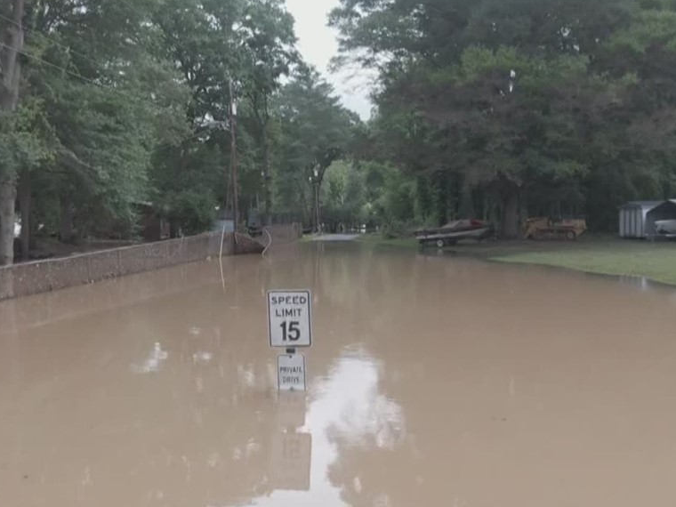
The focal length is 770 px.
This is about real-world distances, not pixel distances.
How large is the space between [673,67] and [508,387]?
1338 inches

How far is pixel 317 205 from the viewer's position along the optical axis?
73.0m

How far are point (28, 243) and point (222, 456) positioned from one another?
88.9 ft

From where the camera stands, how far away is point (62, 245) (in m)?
37.4

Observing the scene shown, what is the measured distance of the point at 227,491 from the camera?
5523 millimetres

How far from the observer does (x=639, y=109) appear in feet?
119

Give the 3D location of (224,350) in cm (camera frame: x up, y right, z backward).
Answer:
(-143, -166, -1124)

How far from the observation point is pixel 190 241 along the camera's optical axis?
3070cm

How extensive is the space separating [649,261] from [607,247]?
302 inches

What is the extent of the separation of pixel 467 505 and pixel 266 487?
57.3 inches

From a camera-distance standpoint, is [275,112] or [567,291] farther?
[275,112]

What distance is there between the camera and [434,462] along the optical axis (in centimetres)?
609

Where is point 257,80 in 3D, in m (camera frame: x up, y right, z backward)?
(10.83, -5.04, -47.98)

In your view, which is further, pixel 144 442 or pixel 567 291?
pixel 567 291

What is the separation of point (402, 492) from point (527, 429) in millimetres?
2002

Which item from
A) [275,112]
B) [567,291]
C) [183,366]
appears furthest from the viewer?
[275,112]

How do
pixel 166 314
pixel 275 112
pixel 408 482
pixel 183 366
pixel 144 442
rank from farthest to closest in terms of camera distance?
pixel 275 112 → pixel 166 314 → pixel 183 366 → pixel 144 442 → pixel 408 482

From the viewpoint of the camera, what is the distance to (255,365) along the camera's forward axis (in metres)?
10.1

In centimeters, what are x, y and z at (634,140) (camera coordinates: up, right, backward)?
(489, 1289, -3362)

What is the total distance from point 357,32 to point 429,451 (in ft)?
119

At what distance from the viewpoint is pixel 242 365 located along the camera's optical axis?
400 inches

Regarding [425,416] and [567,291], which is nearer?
[425,416]

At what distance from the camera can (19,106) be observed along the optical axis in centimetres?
2227
